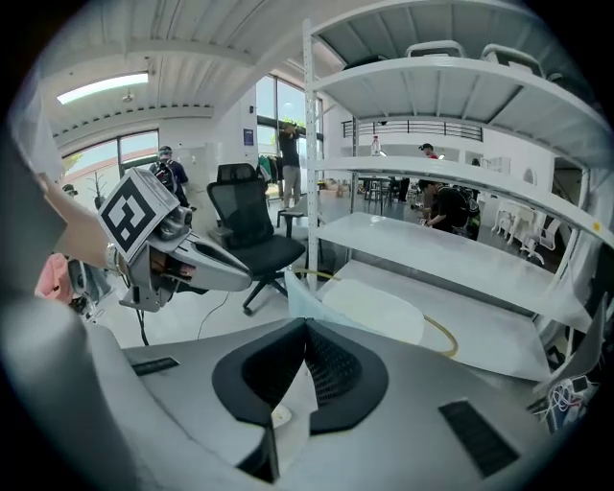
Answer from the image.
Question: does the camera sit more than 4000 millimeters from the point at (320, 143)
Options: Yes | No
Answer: Yes

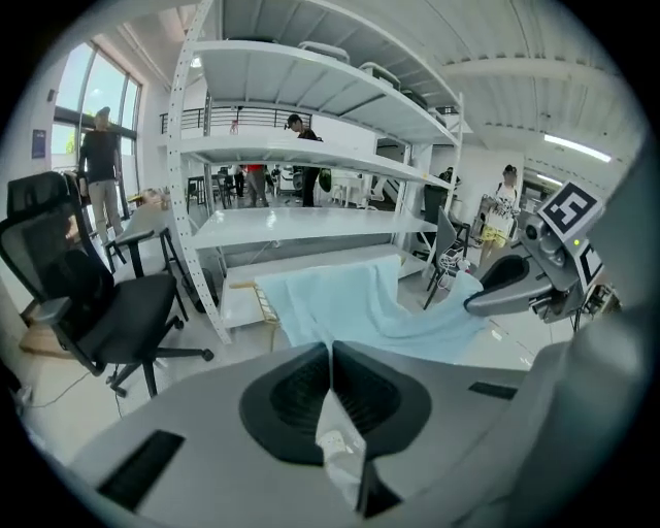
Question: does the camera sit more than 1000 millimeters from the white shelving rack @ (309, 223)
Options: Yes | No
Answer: No

